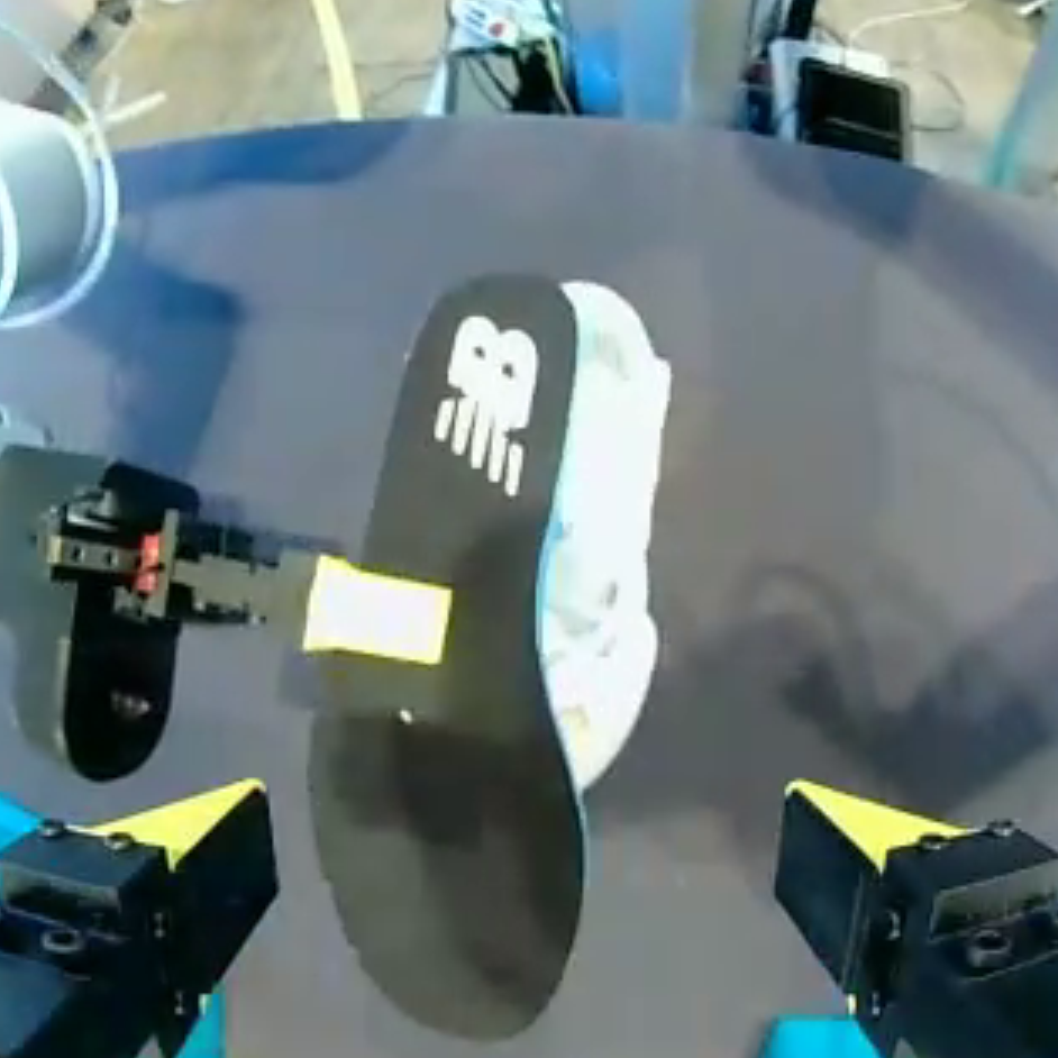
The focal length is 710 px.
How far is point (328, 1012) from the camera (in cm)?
42.2
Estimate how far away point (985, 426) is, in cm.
42.6
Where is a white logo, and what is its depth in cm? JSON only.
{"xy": [493, 365], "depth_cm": 22.6}
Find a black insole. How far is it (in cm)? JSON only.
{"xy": [443, 810], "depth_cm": 20.4}
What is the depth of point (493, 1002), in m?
0.197
